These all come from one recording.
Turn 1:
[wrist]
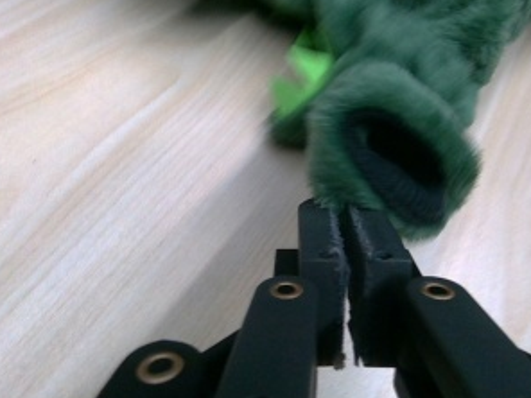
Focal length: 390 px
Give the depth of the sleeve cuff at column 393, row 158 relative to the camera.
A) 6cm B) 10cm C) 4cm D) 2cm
B
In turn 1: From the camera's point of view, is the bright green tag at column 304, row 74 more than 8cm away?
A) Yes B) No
A
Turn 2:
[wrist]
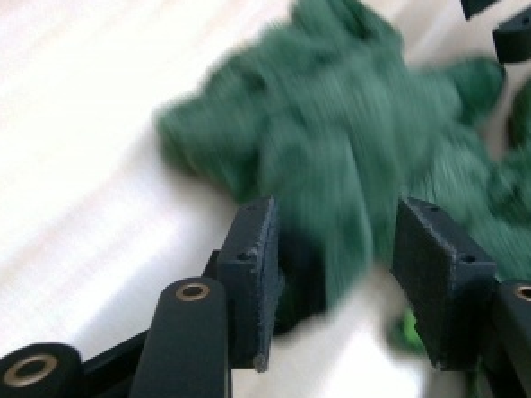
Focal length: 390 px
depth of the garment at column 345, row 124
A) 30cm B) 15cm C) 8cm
B
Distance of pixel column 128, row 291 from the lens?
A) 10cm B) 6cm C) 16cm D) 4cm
C
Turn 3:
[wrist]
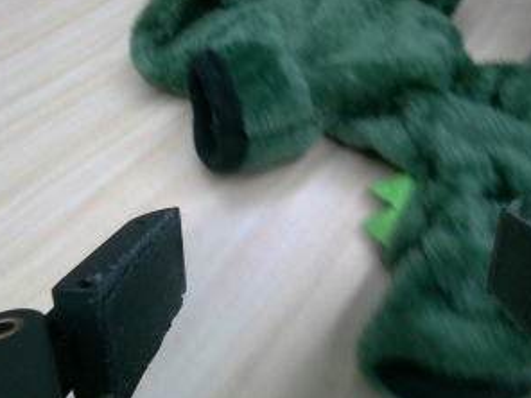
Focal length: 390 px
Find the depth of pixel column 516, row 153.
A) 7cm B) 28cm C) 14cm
C
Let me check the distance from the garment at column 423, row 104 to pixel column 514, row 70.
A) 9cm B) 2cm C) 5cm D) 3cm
C
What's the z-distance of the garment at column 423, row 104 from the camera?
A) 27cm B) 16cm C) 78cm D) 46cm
B
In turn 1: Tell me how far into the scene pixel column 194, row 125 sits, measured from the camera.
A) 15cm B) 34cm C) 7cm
A
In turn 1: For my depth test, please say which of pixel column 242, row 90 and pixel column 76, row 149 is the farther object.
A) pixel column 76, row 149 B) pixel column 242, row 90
B
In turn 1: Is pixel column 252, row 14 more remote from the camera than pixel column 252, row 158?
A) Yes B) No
A
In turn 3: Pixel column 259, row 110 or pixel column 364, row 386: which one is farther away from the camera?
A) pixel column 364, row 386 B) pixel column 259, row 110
B
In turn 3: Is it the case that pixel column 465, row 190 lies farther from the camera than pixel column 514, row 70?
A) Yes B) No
B
